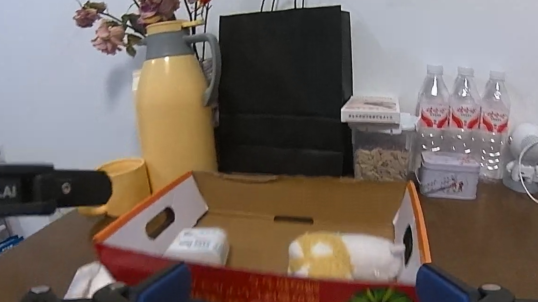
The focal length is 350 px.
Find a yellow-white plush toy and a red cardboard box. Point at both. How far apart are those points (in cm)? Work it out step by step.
Yellow-white plush toy: pixel (317, 253), depth ~ 32.9 cm
Red cardboard box: pixel (262, 213), depth ~ 52.3 cm
Offset across the image ~ 7.9 cm
Depth offset = 52.3 - 32.9 = 19.4 cm
Straight-line distance = sqrt(offset across the image**2 + depth offset**2) = sqrt(7.9**2 + 19.4**2) = 20.9 cm
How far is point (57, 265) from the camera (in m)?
0.387
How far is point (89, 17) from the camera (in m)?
0.616
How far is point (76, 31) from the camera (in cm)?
85.4
